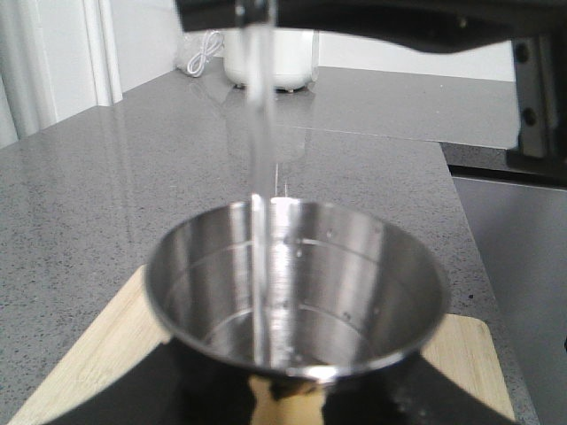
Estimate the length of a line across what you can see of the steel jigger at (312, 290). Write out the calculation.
Real size ≈ 6.6 cm
Opposite edges: (146, 266), (446, 311)
Size in pixels = √((446 - 146)² + (311 - 266)²) = 303 px
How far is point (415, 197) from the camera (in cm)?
55.0
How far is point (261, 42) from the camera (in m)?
0.076
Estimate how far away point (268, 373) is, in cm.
6.2
